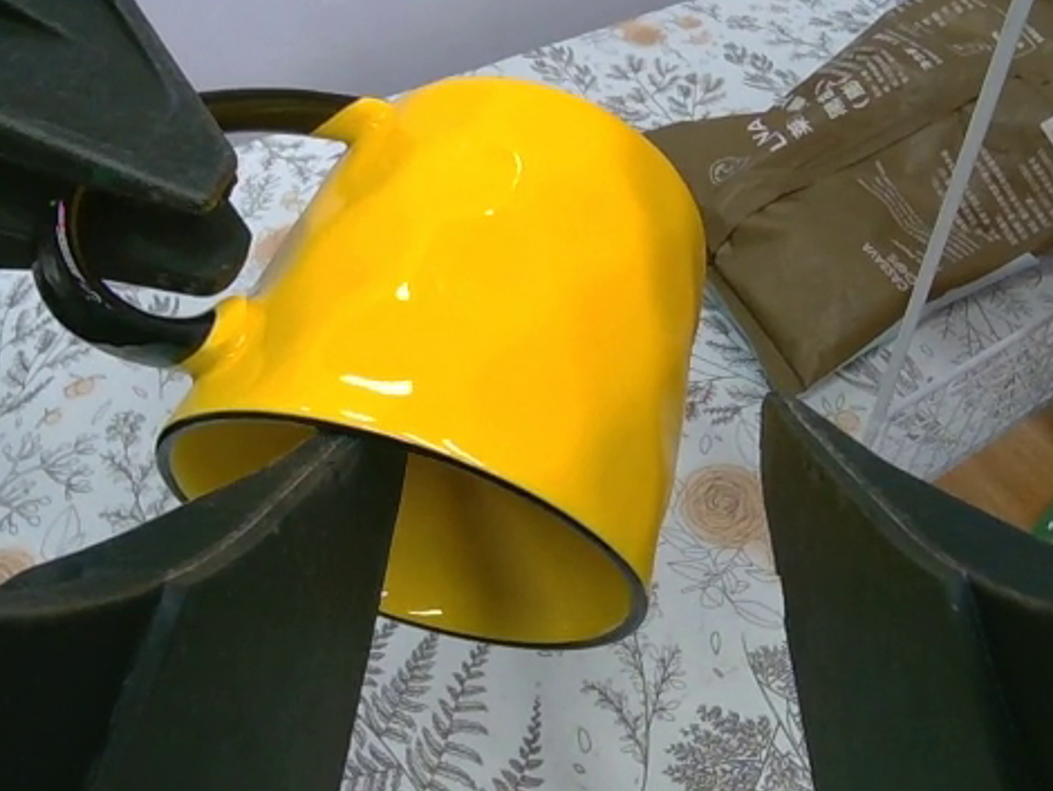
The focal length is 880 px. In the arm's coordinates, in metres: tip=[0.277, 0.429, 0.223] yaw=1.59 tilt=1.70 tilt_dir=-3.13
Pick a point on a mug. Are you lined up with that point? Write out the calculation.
Mug: at (480, 296)
Spot straight below the gripper: (579, 414)
Gap right in the image: about -0.014 m
Gap up in the image: about 0.003 m
Image right, in the arm's axes = (cos(yaw), sin(yaw)) = (cos(1.59), sin(1.59)) = (-0.019, 1.000)
Image up, in the arm's axes = (-sin(yaw), cos(yaw)) = (-1.000, -0.019)
Move = gap right * image right + gap up * image up = -0.014 * (-0.019, 1.000) + 0.003 * (-1.000, -0.019) = (-0.003, -0.014) m
Goal = tip + move = (0.277, 0.429) + (-0.003, -0.014) = (0.274, 0.415) m
Length of the move = sqrt((-0.003)^2 + (-0.014)^2) = 0.014 m
Lined up (within 0.02 m)? 0.014 < 0.02, so yes
